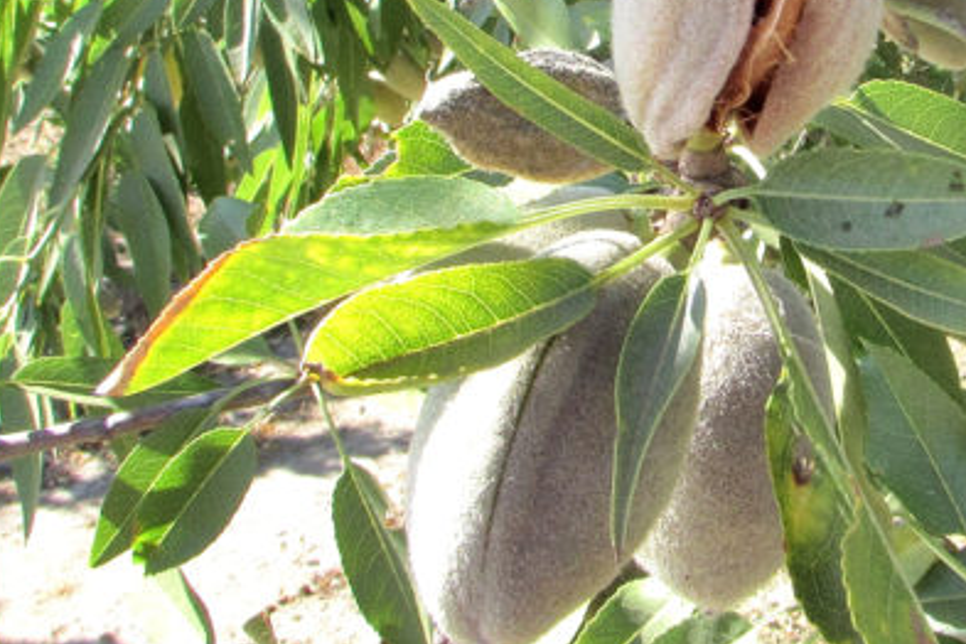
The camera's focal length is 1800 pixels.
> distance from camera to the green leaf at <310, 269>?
0.23 m
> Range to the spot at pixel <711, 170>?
0.25 m
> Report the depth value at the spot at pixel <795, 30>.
0.24 m
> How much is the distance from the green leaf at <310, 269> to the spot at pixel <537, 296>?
0.03 m
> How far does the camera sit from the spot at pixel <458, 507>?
0.27 m
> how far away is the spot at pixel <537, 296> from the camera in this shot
0.24 m
